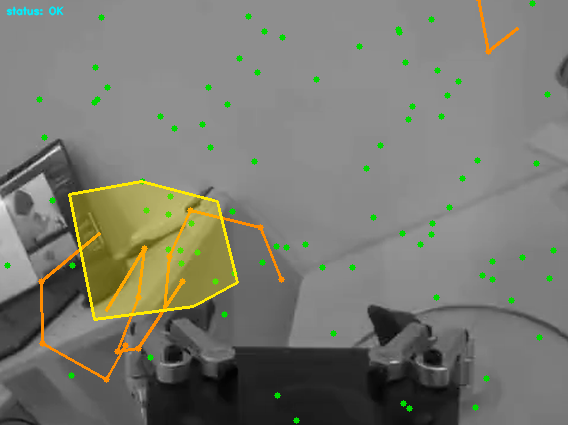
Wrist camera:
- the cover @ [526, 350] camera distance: 38.5 centimetres.
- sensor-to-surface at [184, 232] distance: 61.2 centimetres.
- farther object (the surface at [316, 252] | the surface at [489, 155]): The surface at [316, 252].
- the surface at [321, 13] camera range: 59.0 centimetres.
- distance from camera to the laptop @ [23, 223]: 77.0 centimetres.
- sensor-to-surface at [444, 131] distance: 62.9 centimetres.
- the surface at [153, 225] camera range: 71.6 centimetres.
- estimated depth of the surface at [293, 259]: 76.1 centimetres.
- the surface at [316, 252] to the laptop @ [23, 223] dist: 58.6 centimetres.
